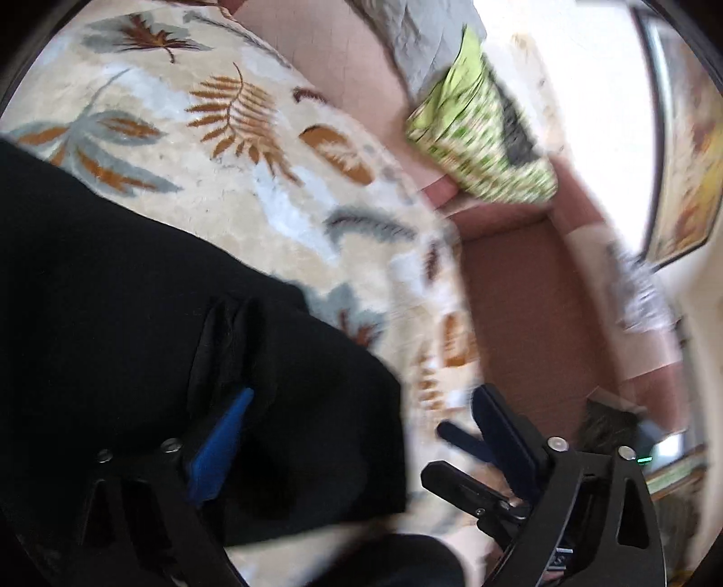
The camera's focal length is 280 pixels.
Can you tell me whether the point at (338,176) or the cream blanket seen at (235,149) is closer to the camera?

The cream blanket seen at (235,149).

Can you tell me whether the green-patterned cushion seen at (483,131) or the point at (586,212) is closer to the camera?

The green-patterned cushion seen at (483,131).

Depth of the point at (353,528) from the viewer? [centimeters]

16.9cm.

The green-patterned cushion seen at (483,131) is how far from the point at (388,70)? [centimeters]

22.9cm.

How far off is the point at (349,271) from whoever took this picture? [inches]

11.0in.

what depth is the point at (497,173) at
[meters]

0.547m.

